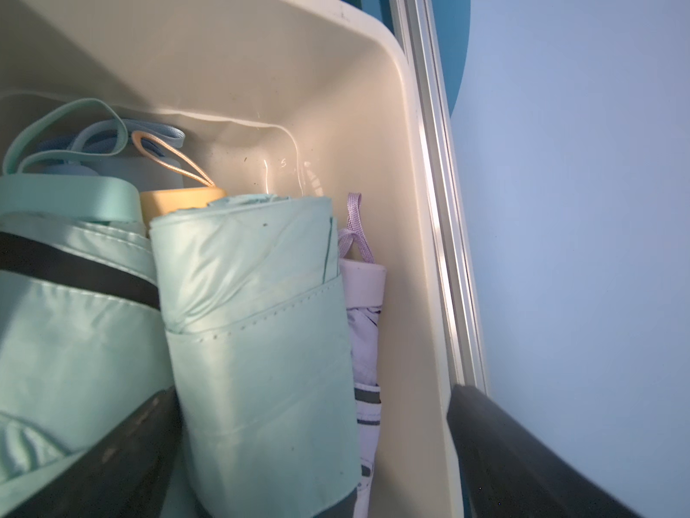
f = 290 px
<question>What does the arm have to do, in the gripper's frame, to bring its fingertips to the mint-green umbrella at (257,323), in m?</question>
<answer>0.017 m left, 0.030 m up, 0.005 m forward</answer>
